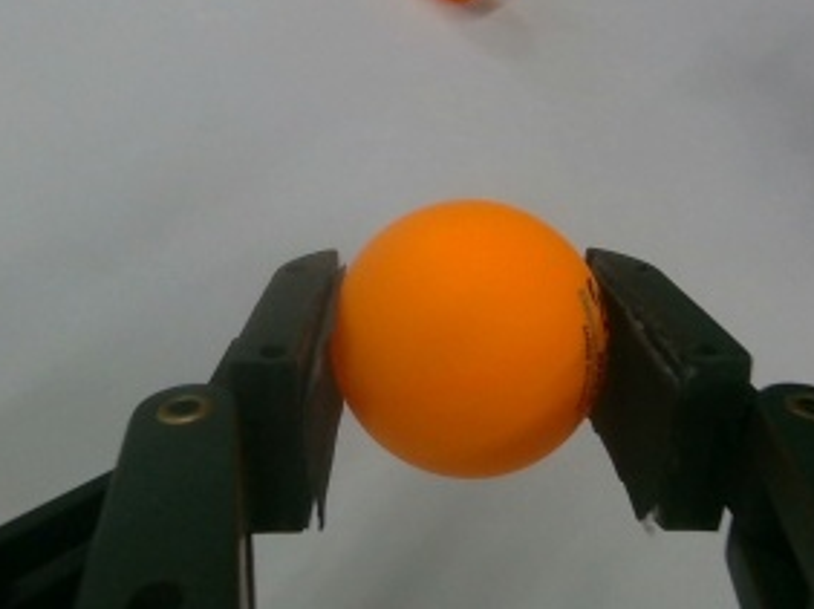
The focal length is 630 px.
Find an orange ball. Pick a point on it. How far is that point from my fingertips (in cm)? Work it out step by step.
Where the fingertips would meet: pixel (455, 304), depth ≈ 11.4 cm
Orange ball: pixel (466, 344), depth ≈ 6.9 cm
Ahead = object depth - fingertip depth = 6.9 - 11.4 = -4.5 cm
Right of the fingertips ≈ -0.2 cm
Down from the fingertips ≈ 0.2 cm
Distance = √(ahead² + right² + down²) = √((-4.5)² + (-0.2)² + 0.2²) = 4.5 cm
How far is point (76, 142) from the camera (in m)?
0.223
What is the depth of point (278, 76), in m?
0.263
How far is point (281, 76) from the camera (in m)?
0.264
